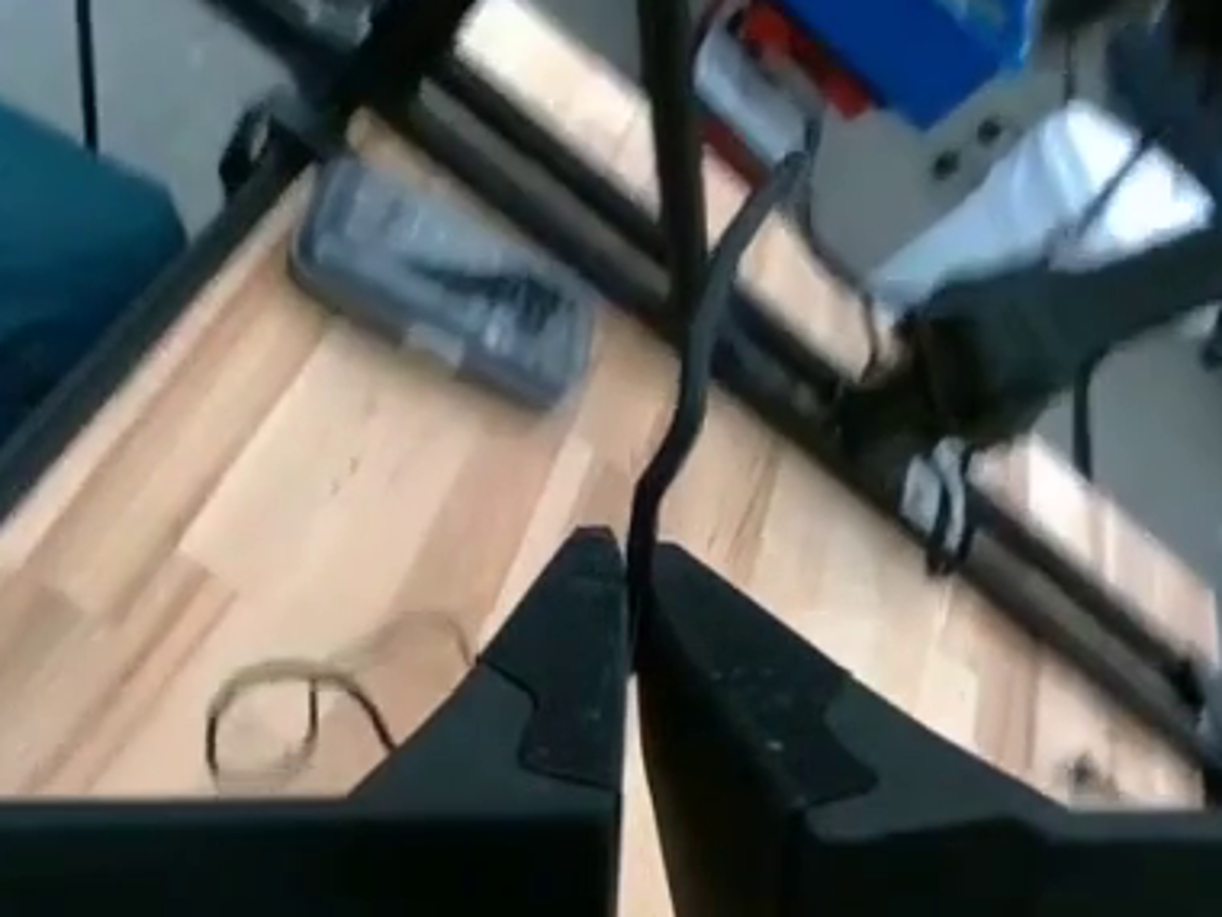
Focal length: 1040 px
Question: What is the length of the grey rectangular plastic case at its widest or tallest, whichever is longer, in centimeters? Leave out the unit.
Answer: 15.5

